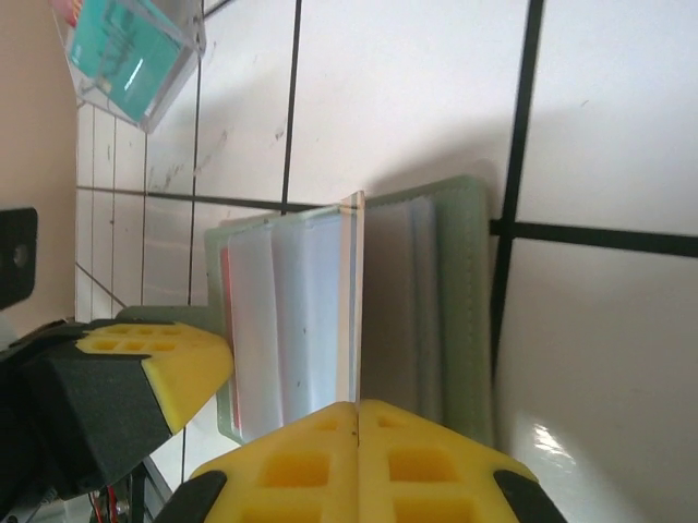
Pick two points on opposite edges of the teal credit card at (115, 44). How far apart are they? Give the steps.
Real size ≈ 6.1 cm
Edges: (78, 22), (167, 76)
Size in pixels = √((167 − 78)² + (76 − 22)²) = 104 px
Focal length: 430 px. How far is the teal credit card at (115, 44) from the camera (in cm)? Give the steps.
Depth = focal length × real size ÷ size in pixels = 430 × 6.1 ÷ 104 = 25.2 cm
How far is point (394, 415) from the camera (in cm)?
8.1
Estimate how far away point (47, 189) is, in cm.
58.4
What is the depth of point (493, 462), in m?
0.064
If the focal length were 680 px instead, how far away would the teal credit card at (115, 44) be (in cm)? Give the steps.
Depth = focal length × real size ÷ size in pixels = 680 × 6.1 ÷ 104 = 39.9 cm
